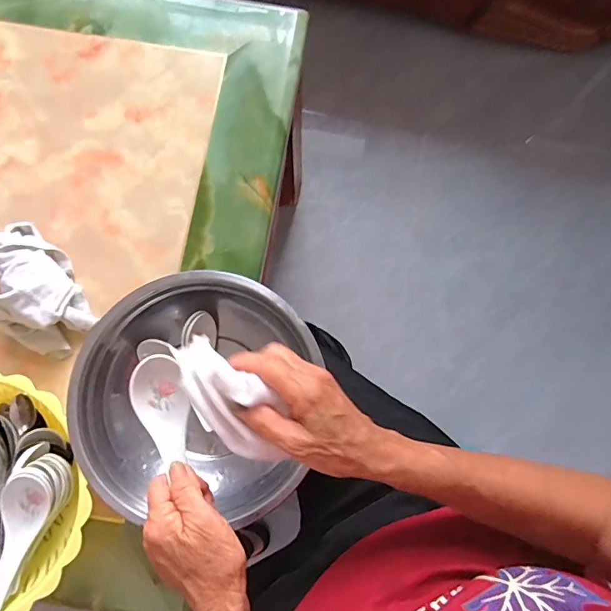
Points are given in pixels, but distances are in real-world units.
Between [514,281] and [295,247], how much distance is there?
66.0 centimetres

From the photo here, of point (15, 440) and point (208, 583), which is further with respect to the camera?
point (15, 440)

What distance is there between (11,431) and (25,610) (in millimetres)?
173

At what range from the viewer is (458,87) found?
110.1 centimetres

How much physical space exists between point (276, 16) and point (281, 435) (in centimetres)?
57.0

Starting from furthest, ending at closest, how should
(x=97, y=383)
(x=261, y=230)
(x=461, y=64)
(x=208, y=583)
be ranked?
(x=461, y=64)
(x=261, y=230)
(x=97, y=383)
(x=208, y=583)

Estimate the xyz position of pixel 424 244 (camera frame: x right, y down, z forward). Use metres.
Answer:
(0.263, -0.135, 0.999)

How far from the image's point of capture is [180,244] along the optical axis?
0.568 metres

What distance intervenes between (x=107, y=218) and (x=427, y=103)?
0.913 metres

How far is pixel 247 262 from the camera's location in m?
0.572

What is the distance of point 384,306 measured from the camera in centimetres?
98.5

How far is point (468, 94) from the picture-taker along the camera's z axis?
43.36 inches

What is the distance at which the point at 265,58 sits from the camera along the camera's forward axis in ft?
1.990

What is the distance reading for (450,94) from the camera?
3.663 ft

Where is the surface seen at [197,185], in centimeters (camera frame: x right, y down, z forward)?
(-13.7, -15.3, 57.7)

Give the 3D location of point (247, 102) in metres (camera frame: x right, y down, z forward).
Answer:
(-0.076, -0.267, 0.595)

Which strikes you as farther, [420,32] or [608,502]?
[420,32]

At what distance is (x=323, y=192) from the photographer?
1.120m

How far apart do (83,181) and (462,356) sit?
775 millimetres

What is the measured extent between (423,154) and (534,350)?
0.679 metres

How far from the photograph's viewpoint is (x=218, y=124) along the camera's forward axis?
1.932ft

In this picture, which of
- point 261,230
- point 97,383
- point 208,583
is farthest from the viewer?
point 261,230

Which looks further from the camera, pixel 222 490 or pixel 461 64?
pixel 461 64
